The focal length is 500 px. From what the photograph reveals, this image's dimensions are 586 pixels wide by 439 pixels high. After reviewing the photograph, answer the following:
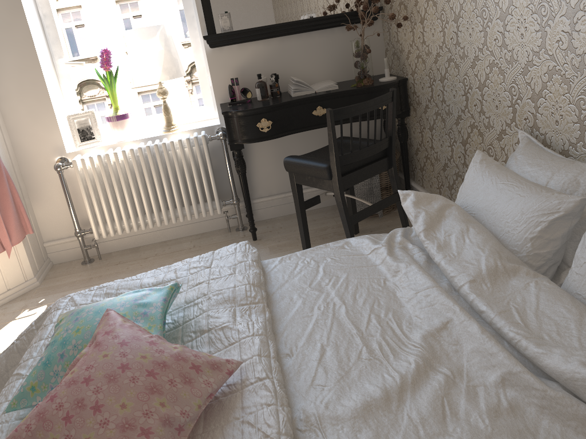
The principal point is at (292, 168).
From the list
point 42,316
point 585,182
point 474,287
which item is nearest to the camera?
point 474,287

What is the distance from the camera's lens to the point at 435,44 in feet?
8.26

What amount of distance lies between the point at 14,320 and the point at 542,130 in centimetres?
264

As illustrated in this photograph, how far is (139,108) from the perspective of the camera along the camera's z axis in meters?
3.34

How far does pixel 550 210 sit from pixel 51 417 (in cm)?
128

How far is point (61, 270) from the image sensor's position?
3.13 metres

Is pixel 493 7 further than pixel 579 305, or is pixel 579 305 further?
pixel 493 7

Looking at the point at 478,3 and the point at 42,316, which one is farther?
the point at 478,3

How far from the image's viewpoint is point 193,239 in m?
3.28

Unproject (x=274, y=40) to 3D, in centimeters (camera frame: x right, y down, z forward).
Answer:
(-12, -80, 312)

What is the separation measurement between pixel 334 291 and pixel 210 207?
1.80 meters

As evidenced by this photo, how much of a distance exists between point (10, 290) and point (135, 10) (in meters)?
1.82

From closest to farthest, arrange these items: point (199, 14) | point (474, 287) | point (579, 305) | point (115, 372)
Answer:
point (115, 372) → point (579, 305) → point (474, 287) → point (199, 14)

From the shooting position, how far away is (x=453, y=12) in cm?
227

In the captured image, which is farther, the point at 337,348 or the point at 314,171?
the point at 314,171

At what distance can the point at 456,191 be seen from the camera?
2.62 meters

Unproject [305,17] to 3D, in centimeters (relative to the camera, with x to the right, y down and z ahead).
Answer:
(8, -93, 311)

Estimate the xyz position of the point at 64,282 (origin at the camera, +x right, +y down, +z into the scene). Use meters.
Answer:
(-1.34, 0.67, 2.96)

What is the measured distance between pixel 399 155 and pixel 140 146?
1579mm

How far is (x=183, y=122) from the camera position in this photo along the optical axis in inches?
135

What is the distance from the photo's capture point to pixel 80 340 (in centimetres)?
119

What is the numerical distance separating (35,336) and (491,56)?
1.91m

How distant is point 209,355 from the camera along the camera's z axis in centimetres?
110
